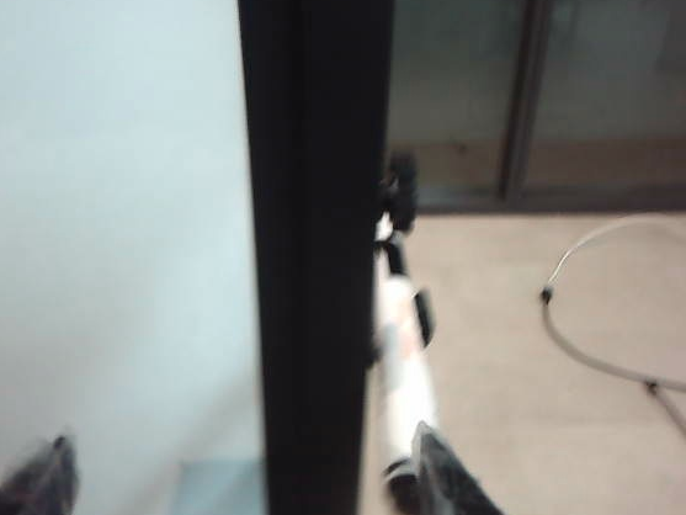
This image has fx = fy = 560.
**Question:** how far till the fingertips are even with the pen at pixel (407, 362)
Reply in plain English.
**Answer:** 6.0 centimeters along the approach axis.

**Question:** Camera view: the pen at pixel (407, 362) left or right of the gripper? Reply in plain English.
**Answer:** Right, no doubt.

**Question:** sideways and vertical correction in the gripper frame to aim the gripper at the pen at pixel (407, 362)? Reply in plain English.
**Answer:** It's 4.0 centimeters right and 4.1 centimeters down.

